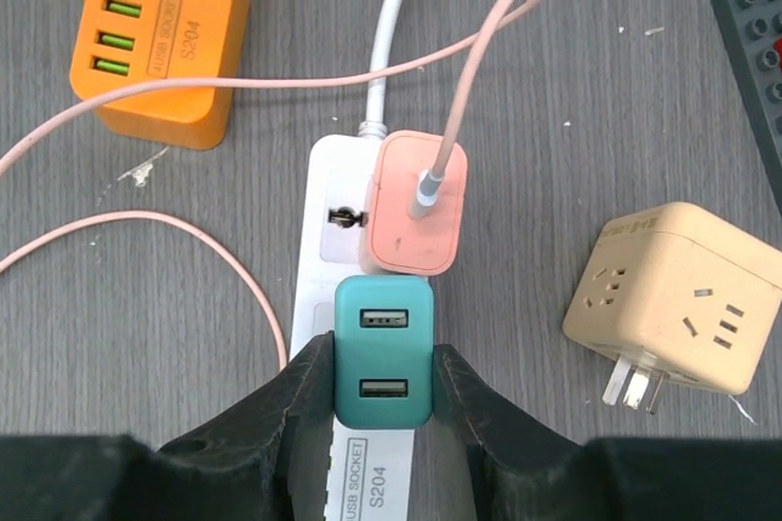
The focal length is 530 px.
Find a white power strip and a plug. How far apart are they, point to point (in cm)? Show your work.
White power strip: at (371, 453), depth ≈ 19.3 cm
Plug: at (681, 285), depth ≈ 18.7 cm
Difference across the image ≈ 12.8 cm
Depth difference = 19.3 - 18.7 = 0.6 cm
Distance = sqrt(difference across the image^2 + depth difference^2) = sqrt(12.8^2 + 0.6^2) = 12.8 cm
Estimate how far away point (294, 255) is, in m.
0.222
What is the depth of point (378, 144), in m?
0.198
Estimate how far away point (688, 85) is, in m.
0.255
